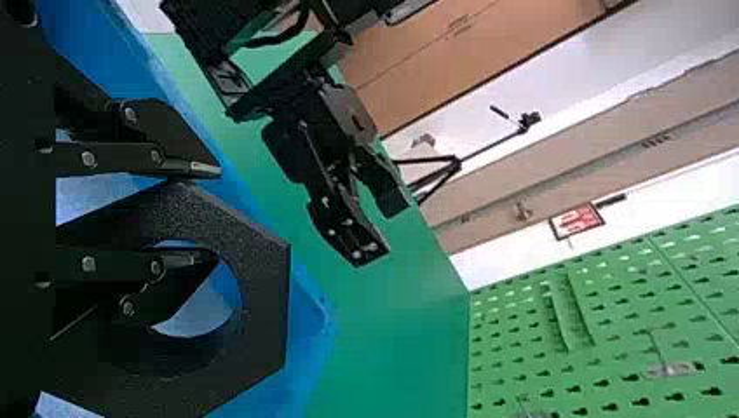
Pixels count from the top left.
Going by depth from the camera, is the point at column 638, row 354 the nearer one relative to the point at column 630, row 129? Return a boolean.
True
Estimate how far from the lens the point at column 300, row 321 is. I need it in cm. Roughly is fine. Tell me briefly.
Roughly 38 centimeters.
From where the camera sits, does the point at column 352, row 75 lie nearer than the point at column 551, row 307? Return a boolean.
False
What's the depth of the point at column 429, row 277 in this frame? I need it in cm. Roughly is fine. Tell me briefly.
I'd estimate 94 centimeters.
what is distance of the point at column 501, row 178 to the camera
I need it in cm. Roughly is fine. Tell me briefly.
Close to 207 centimeters.
